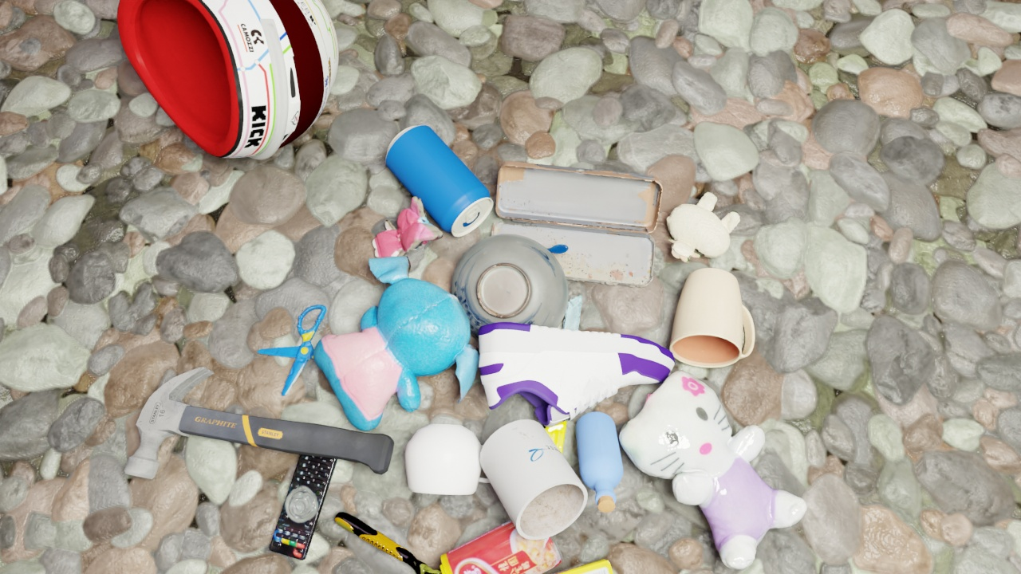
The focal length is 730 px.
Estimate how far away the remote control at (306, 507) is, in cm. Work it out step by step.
Opposite edges: (318, 456), (285, 555)
Real span parallel to the image plane ≈ 12.3 cm
Span in pixels = sqrt((318 - 285)^2 + (555 - 456)^2) = 104 px
Depth = focal length * real span / span in pixels = 730 * 12.3 / 104 = 86.3 cm
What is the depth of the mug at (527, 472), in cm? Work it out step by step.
Opposite edges: (501, 426), (565, 529)
Real span parallel to the image plane ≈ 13.3 cm
Span in pixels = sqrt((565 - 501)^2 + (529 - 426)^2) = 121 px
Depth = focal length * real span / span in pixels = 730 * 13.3 / 121 = 80.2 cm
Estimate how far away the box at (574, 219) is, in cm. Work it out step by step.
Opposite edges: (494, 206), (657, 223)
Real span parallel to the image plane ≈ 21.5 cm
Span in pixels = sqrt((657 - 494)^2 + (223 - 206)^2) = 164 px
Depth = focal length * real span / span in pixels = 730 * 21.5 / 164 = 95.7 cm
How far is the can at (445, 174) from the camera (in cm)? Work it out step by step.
Opposite edges: (395, 135), (479, 225)
Real span parallel to the image plane ≈ 16.2 cm
Span in pixels = sqrt((479 - 395)^2 + (225 - 135)^2) = 123 px
Depth = focal length * real span / span in pixels = 730 * 16.2 / 123 = 96.1 cm
